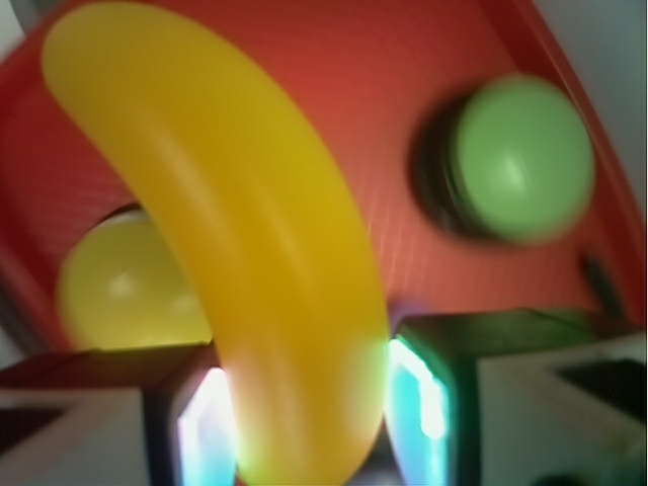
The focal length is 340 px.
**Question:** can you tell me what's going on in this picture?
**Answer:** a gripper is around the end of a smooth, curved yellow object that looks like a banana, above a red tray with a green-topped round object and a rounded yellow one.

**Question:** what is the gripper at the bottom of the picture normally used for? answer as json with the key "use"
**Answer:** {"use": "grasping and holding objects"}

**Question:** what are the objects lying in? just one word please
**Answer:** tray

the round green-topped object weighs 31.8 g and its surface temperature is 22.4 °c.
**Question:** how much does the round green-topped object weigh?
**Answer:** the round green-topped object weighs 31.8 g.

**Question:** Find the distance between the spot at pixel (415, 138) and the camera.
**Answer:** 6.6 inches

**Question:** Depth reading at the yellow button at (123, 289)?
**Answer:** 5.2 inches

